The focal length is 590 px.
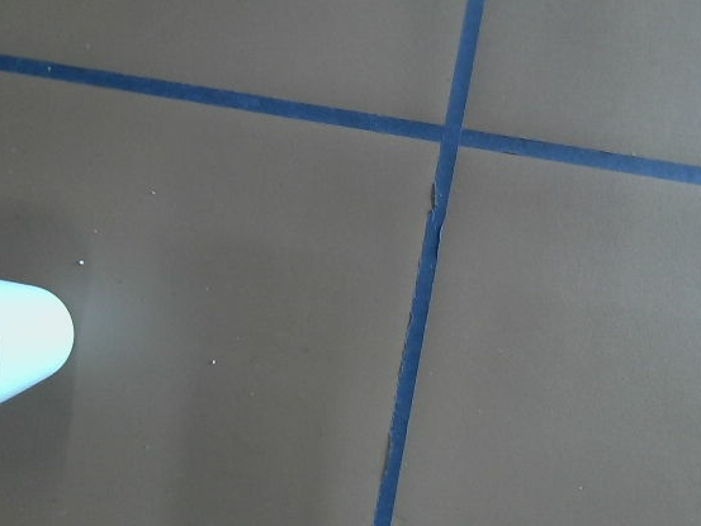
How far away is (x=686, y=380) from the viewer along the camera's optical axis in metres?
0.33

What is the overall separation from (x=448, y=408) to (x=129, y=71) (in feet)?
0.91

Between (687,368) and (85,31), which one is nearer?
(687,368)

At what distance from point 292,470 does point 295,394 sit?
0.150ft

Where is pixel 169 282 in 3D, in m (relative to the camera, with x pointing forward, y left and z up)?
(0.357, 0.109, -0.012)

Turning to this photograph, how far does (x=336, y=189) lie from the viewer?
350mm

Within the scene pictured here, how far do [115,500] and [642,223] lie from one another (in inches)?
13.96

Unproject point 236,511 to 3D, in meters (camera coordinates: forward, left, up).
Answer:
(0.353, 0.069, -0.150)

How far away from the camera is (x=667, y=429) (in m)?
0.33

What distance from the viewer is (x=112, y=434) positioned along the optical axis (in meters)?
0.36

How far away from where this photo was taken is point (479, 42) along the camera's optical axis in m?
0.34

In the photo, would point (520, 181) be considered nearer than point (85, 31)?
Yes

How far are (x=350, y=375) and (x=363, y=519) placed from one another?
8.6 cm

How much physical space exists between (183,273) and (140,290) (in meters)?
0.03

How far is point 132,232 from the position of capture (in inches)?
14.16

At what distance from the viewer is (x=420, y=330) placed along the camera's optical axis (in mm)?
345

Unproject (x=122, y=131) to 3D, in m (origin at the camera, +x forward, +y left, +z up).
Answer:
(0.361, 0.138, 0.080)

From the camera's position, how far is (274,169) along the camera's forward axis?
0.35 metres

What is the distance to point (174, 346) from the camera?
357 mm

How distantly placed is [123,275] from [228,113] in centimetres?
11.7
